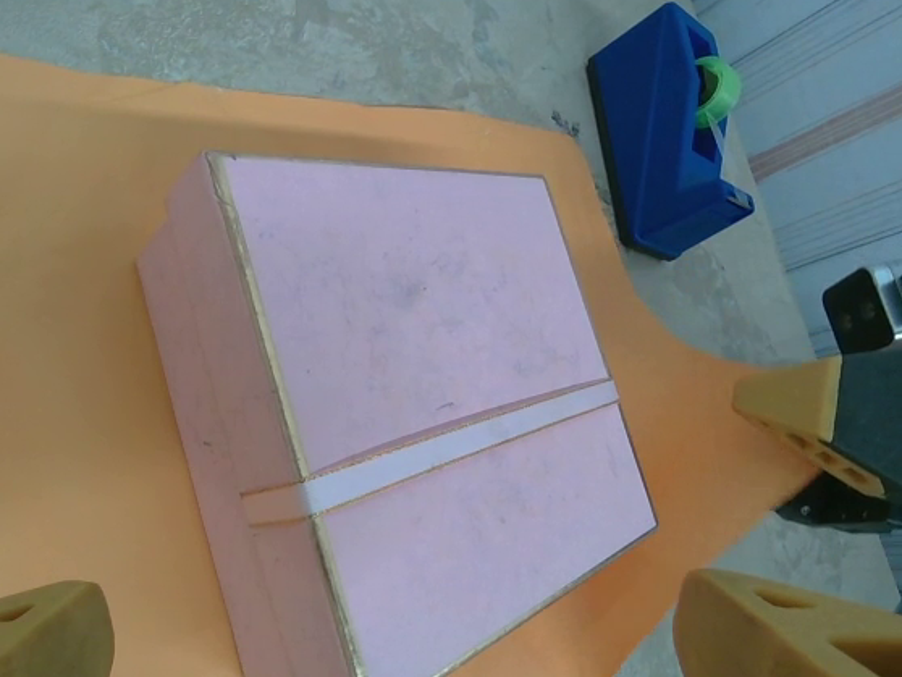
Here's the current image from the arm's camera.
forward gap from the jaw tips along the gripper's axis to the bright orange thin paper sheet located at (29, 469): 7.9 cm
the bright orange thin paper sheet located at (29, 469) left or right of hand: left
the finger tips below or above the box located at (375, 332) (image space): below
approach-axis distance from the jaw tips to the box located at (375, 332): 9.7 cm
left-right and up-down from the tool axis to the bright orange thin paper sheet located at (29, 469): left: 10.2 cm / down: 3.2 cm
